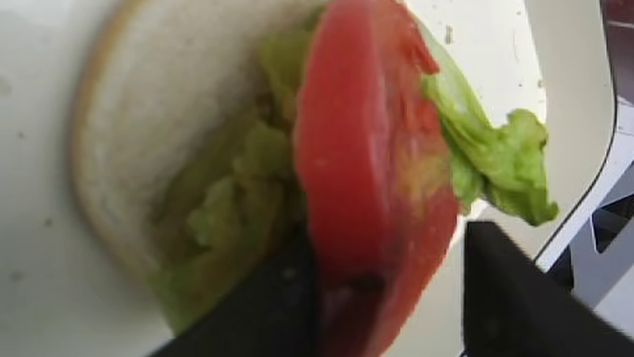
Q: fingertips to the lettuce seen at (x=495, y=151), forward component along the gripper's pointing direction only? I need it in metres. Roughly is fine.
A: 0.04m
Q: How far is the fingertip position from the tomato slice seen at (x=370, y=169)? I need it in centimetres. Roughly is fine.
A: 3cm
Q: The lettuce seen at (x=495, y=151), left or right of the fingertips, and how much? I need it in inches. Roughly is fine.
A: right by 1in
